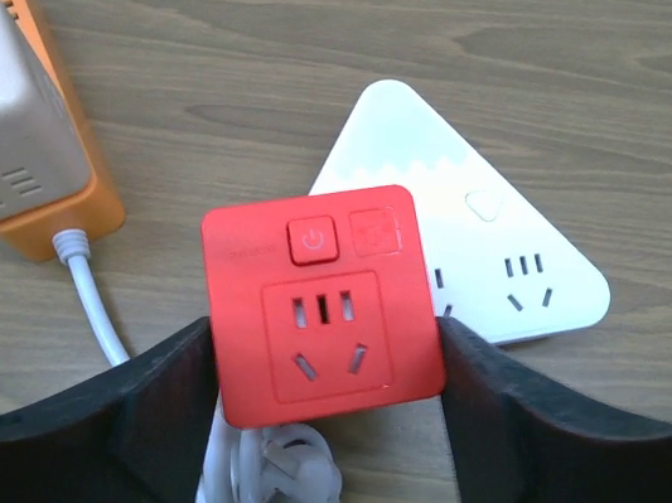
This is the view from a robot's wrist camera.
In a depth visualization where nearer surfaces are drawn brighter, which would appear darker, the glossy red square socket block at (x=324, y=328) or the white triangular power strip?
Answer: The white triangular power strip
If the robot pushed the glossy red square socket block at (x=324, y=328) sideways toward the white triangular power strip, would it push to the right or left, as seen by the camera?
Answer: Right
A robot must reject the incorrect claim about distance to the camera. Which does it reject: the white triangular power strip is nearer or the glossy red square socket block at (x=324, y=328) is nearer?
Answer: The white triangular power strip is nearer
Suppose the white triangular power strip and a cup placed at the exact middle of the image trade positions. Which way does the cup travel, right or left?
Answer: Right
